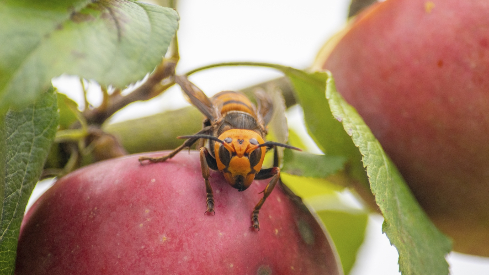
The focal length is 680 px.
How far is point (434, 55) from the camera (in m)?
0.147
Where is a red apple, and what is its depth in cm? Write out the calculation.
Location: (167, 224)
Endpoints: (25, 217), (328, 239)
Apparent span = √((328 - 25)² + (239 - 217)²) = 304 px
True span ≈ 5.4 cm
Distance = focal length · true span / apparent span = 680 · 5.4 / 304 = 12.1 cm
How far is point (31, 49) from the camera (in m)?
0.101
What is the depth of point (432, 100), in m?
0.148
